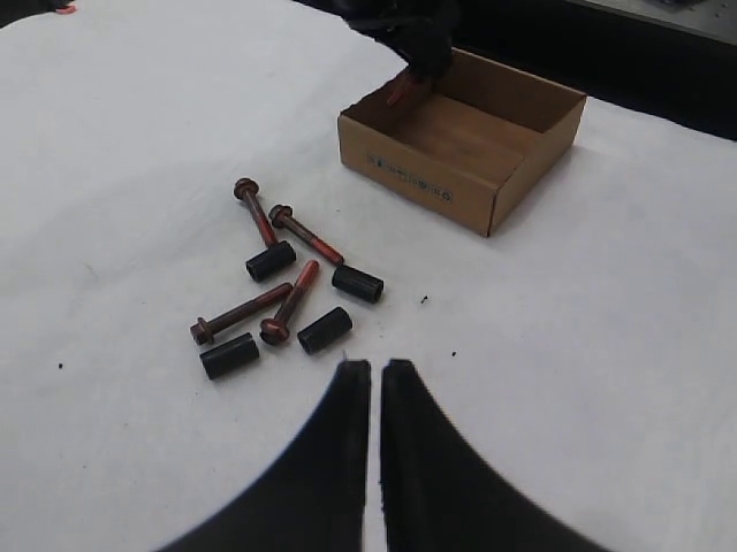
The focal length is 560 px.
Could you estimate how far the loose bolts at [302, 293] is from the camera in mm? Return JSON. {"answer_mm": 392}
Need to know if the surface at [395, 24] is further from the camera than the surface at [308, 408]. Return JSON. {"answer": true}
How far does the camera sit from the surface at [441, 182] in mm? Return JSON. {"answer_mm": 415}
Depth to the surface at [484, 377], please. (in mm) Return JSON. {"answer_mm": 351}
Let me know the depth of the surface at [610, 335]. (in mm) Return JSON. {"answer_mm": 372}
What's the camera's distance to the surface at [9, 286] in mm? Return JSON. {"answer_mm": 411}
what depth is the surface at [583, 285] at
(in mm) Return JSON. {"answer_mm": 401}
